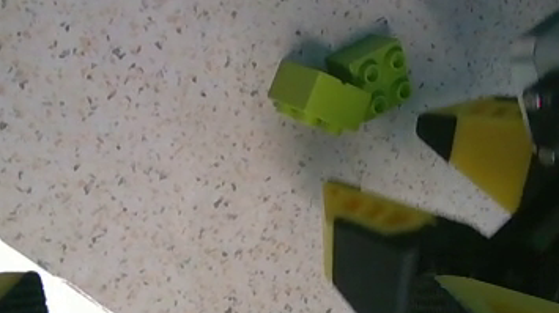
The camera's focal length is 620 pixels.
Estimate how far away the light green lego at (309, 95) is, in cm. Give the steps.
Physical size: about 4.3 cm
Edges: (274, 80), (364, 119)
Size in the image = sqrt((364 - 274)^2 + (119 - 80)^2) = 98 px
Distance from the camera = focal length * physical size / size in the image = 620 * 4.3 / 98 = 27.2 cm
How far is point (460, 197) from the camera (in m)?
0.359
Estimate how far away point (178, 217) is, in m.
0.278
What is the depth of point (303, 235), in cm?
31.1
